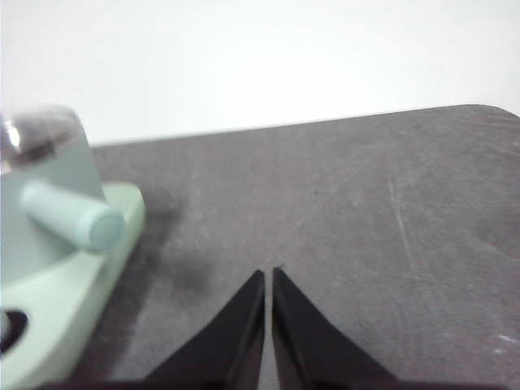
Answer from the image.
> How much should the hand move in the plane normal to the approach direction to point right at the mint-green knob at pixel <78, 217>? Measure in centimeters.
Left: 11.6 centimeters and down: 2.3 centimeters.
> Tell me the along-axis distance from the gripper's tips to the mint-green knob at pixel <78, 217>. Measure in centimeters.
10.0 centimeters.
